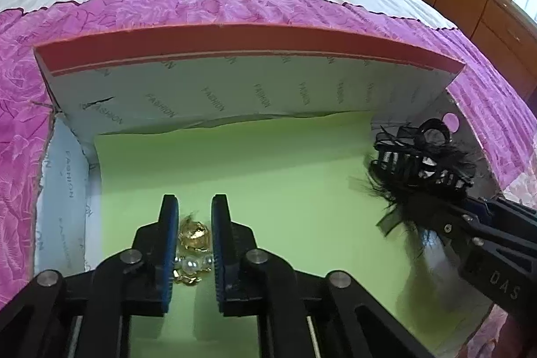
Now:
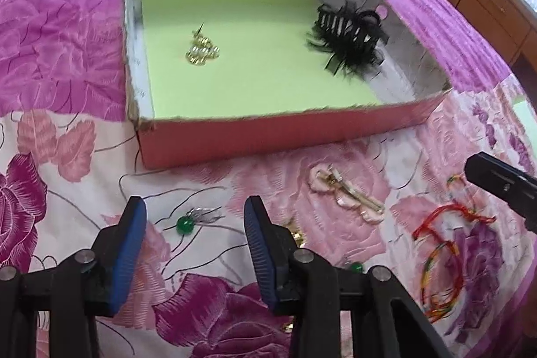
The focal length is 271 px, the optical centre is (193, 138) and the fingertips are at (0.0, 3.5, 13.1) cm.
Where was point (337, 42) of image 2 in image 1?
[401, 191]
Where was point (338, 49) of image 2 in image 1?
[402, 197]
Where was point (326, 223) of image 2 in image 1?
out of view
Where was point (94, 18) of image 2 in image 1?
[32, 157]
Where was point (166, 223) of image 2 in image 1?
out of view
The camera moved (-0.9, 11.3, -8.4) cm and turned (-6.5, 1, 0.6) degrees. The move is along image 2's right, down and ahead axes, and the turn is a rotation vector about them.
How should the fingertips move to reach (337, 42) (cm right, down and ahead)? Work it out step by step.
Same point in image 1: (401, 191)
Lens distortion: too large to triangulate
Depth by eye ≈ 22.6 cm
Right of the camera ≈ 14.1 cm
Down from the camera ≈ -9.3 cm
Offset = (right, down, depth) − fingertips = (14.1, -9.3, 22.6) − (0.0, 3.5, 13.1) = (14.1, -12.8, 9.5) cm
Between the fingers? no
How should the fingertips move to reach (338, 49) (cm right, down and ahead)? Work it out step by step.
Same point in image 1: (402, 197)
Lens distortion: too large to triangulate
Depth by eye ≈ 22.5 cm
Right of the camera ≈ 14.0 cm
Down from the camera ≈ -8.7 cm
Offset = (right, down, depth) − fingertips = (14.0, -8.7, 22.5) − (0.0, 3.5, 13.1) = (14.0, -12.2, 9.4) cm
Between the fingers? no
